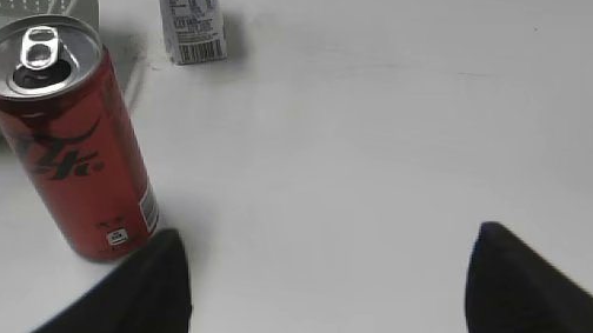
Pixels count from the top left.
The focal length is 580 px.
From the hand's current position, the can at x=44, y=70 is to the left.
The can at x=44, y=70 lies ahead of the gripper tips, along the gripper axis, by 14.6 centimeters.
